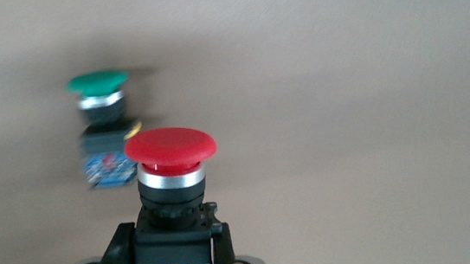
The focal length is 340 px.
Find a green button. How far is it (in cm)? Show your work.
Location: (101, 82)
Endpoints: (67, 87), (126, 80)
Span in the image = √((126 − 67)² + (87 − 80)²) = 59 px
Physical span ≈ 3.9 cm
Distance from the camera = focal length × physical span ÷ span in the image = 340 × 3.9 ÷ 59 = 22.5 cm
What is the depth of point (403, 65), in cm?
24.7
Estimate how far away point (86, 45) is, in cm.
23.7
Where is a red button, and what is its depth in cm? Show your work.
Location: (170, 151)
Endpoints: (125, 151), (215, 151)
Span in the image = 215 − 125 = 90 px
Physical span ≈ 3.9 cm
Distance from the camera = focal length × physical span ÷ span in the image = 340 × 3.9 ÷ 90 = 14.7 cm
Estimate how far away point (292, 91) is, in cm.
25.1
